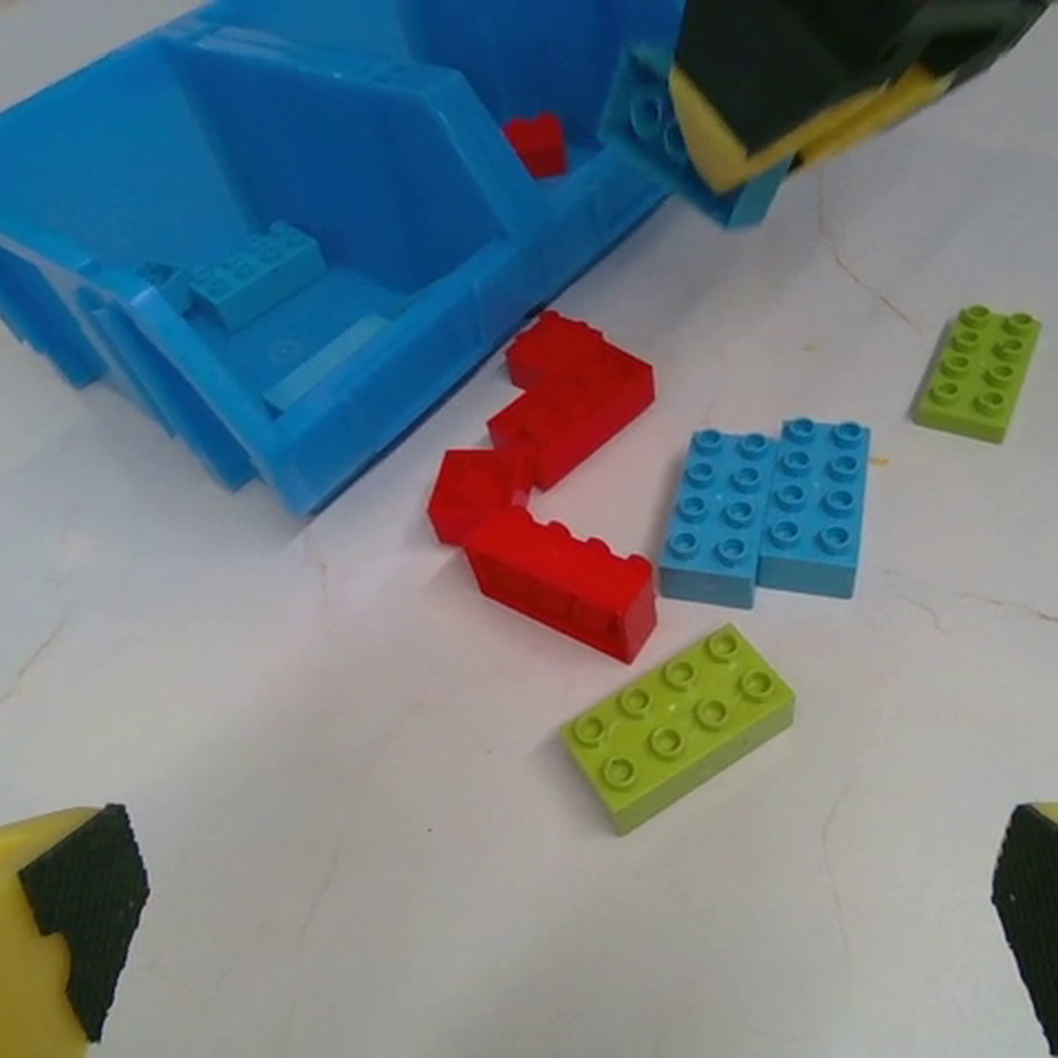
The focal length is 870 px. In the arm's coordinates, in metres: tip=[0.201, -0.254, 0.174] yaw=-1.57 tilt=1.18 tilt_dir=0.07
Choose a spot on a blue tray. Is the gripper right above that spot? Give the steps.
Blue tray: at (371, 199)
Going straight down, the gripper lands: below the picture
Offset right in the picture: about -0.102 m
Offset up in the picture: about 0.346 m
Picture right, in the arm's axes = (cos(yaw), sin(yaw)) = (cos(-1.57), sin(-1.57)) = (0.001, -1.000)
Picture up, in the arm's axes = (-sin(yaw), cos(yaw)) = (1.000, 0.001)
Move = offset right * picture right + offset up * picture up = -0.102 * (0.001, -1.000) + 0.346 * (1.000, 0.001) = (0.346, 0.102) m
Target = tip + move = (0.201, -0.254) + (0.346, 0.102) = (0.547, -0.152) m
Length of the move = sqrt(0.346^2 + 0.102^2) = 0.361 m
Lined up (within 0.02 m)? 0.361 >= 0.02, so no
